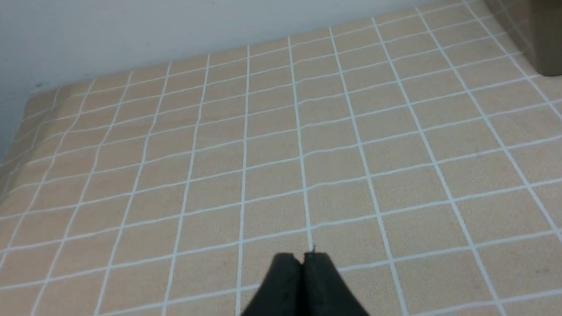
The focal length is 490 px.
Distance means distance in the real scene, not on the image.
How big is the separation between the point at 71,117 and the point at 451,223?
41.5 centimetres

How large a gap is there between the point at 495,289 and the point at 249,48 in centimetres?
39.3

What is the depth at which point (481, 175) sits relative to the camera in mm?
326

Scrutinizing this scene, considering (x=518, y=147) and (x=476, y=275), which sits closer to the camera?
(x=476, y=275)

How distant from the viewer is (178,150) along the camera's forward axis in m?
0.438

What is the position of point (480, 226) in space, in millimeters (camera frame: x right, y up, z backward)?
(121, -42, -294)

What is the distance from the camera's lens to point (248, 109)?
46.3 cm

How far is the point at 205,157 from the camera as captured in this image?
0.419 m

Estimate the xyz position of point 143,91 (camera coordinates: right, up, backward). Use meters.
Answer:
(-0.150, 0.073, -0.544)

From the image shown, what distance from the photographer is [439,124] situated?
0.378 m

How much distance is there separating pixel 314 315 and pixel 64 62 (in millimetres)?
589

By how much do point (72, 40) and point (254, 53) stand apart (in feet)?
0.700

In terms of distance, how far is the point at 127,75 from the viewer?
0.590 m

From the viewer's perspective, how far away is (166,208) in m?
0.379

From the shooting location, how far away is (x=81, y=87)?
0.592 m

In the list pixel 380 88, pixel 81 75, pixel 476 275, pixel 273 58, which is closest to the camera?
pixel 476 275

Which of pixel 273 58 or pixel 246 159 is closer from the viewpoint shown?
pixel 246 159

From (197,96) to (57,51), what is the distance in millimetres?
202

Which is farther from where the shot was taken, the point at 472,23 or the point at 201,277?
the point at 472,23

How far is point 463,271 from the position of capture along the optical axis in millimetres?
273

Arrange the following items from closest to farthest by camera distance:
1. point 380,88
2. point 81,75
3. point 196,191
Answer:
1. point 196,191
2. point 380,88
3. point 81,75

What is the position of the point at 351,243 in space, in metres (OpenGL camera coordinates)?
(0.045, -0.054, -0.308)

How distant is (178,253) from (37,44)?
37.6 centimetres
